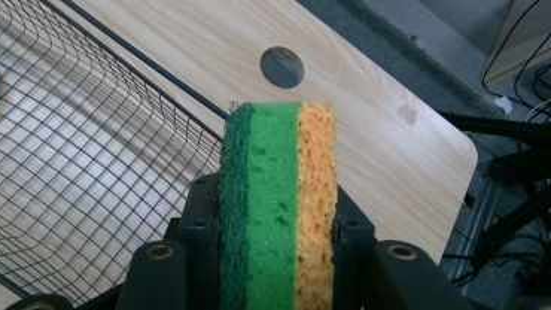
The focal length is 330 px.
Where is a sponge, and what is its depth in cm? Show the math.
Pixel: (277, 172)
Edge pixels: (222, 228), (329, 231)
Span in pixels = √((329 − 222)² + (231 − 228)²) = 107 px
Real span ≈ 2.5 cm
Distance = focal length × real span ÷ span in pixels = 330 × 2.5 ÷ 107 = 7.7 cm
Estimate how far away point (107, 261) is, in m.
0.255
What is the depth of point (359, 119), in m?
0.348
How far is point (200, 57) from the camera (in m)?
0.318
